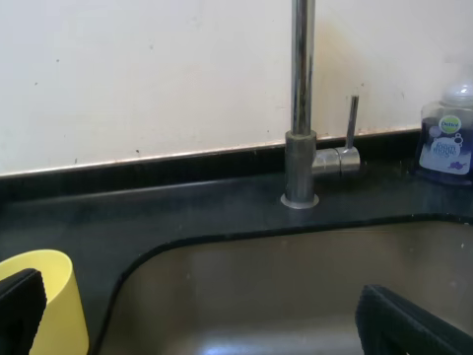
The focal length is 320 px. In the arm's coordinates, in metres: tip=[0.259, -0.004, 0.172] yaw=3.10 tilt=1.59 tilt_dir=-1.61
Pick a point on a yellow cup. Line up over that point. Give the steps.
Yellow cup: at (62, 333)
Going straight down, the gripper lands: below the picture
Offset right in the picture: about -0.116 m
Offset up in the picture: about 0.076 m
Picture right, in the arm's axes = (cos(yaw), sin(yaw)) = (cos(3.10), sin(3.10)) = (-0.999, 0.042)
Picture up, in the arm's axes = (-sin(yaw), cos(yaw)) = (-0.042, -0.999)
Move = offset right * picture right + offset up * picture up = -0.116 * (-0.999, 0.042) + 0.076 * (-0.042, -0.999) = (0.113, -0.081) m
New position = tip + move = (0.259, -0.004) + (0.113, -0.081) = (0.372, -0.085) m
Distance to move = sqrt(0.113^2 + (-0.081)^2) = 0.139 m
Lined up before the move (within 0.02 m)? 0.139 >= 0.02, so no
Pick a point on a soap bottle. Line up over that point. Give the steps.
Soap bottle: at (459, 119)
Going straight down, the gripper lands: below the picture
Offset right in the picture: about 0.294 m
Offset up in the picture: about 0.311 m
Picture right, in the arm's axes = (cos(yaw), sin(yaw)) = (cos(3.10), sin(3.10)) = (-0.999, 0.042)
Picture up, in the arm's axes = (-sin(yaw), cos(yaw)) = (-0.042, -0.999)
Move = offset right * picture right + offset up * picture up = 0.294 * (-0.999, 0.042) + 0.311 * (-0.042, -0.999) = (-0.307, -0.298) m
New position = tip + move = (0.259, -0.004) + (-0.307, -0.298) = (-0.048, -0.302) m
Distance to move = sqrt((-0.307)^2 + (-0.298)^2) = 0.428 m
Lined up before the move (within 0.02 m)? 0.428 >= 0.02, so no
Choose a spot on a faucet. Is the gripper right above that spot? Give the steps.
Faucet: at (310, 162)
Going straight down, the gripper lands: below the picture
Offset right in the picture: about 0.108 m
Offset up in the picture: about 0.274 m
Picture right, in the arm's axes = (cos(yaw), sin(yaw)) = (cos(3.10), sin(3.10)) = (-0.999, 0.042)
Picture up, in the arm's axes = (-sin(yaw), cos(yaw)) = (-0.042, -0.999)
Move = offset right * picture right + offset up * picture up = 0.108 * (-0.999, 0.042) + 0.274 * (-0.042, -0.999) = (-0.119, -0.269) m
New position = tip + move = (0.259, -0.004) + (-0.119, -0.269) = (0.140, -0.273) m
Distance to move = sqrt((-0.119)^2 + (-0.269)^2) = 0.294 m
Lined up (within 0.02 m)? 0.294 >= 0.02, so no
